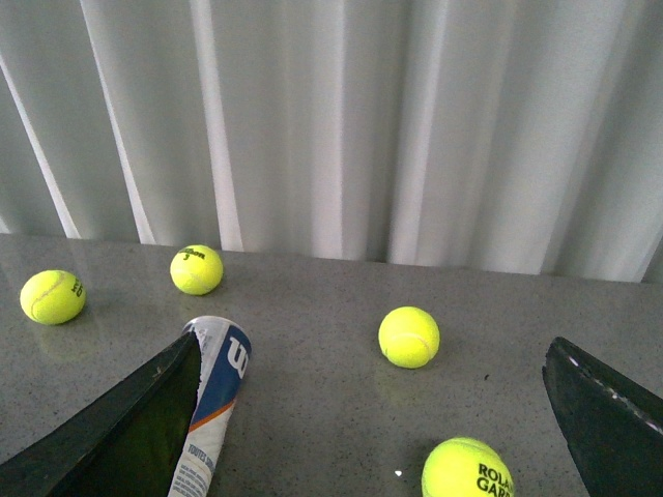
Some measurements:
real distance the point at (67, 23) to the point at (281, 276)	0.45 metres.
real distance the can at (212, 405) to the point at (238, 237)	0.36 metres.
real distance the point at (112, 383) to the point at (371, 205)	0.42 metres.
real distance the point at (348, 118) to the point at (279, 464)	0.42 metres.
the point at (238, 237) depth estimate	0.67 metres.
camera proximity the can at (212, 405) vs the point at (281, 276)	The can at (212, 405).
